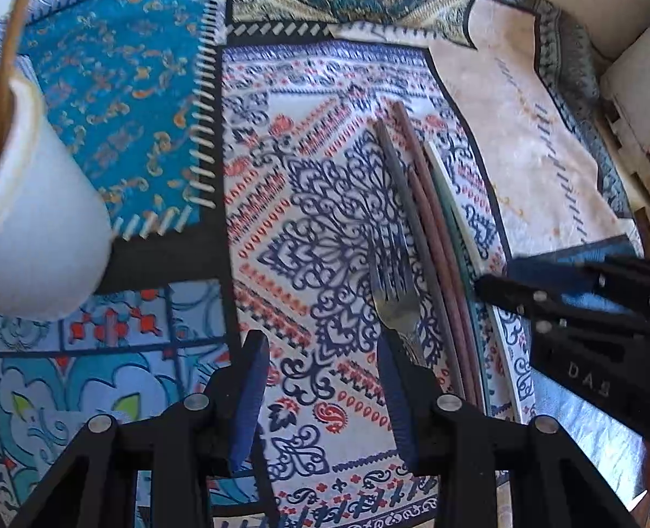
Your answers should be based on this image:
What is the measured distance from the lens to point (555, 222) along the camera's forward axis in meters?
0.212

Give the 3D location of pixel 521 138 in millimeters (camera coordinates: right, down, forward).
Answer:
(163, -103, 228)

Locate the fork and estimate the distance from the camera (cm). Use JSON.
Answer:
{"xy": [394, 286], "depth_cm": 17.2}

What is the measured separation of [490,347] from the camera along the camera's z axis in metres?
0.174

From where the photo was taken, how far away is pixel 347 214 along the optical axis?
0.179 m

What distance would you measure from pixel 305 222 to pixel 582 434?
0.253m

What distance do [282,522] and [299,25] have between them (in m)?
0.335

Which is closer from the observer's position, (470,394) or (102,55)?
(470,394)

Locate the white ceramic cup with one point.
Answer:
[4, 216]

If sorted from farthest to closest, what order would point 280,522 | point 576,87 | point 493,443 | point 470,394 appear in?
point 576,87 > point 470,394 > point 280,522 > point 493,443

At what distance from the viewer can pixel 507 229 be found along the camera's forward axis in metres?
0.199

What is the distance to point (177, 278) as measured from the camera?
15.2 centimetres

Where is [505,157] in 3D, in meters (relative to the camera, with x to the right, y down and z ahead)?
(0.137, -0.079, 0.216)

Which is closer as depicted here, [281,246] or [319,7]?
[281,246]

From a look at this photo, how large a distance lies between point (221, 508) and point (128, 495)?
0.096m

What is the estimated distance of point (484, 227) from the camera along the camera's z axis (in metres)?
0.196

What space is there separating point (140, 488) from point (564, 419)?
0.858ft

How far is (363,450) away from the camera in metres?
0.146

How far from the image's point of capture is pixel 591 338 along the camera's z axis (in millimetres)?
91
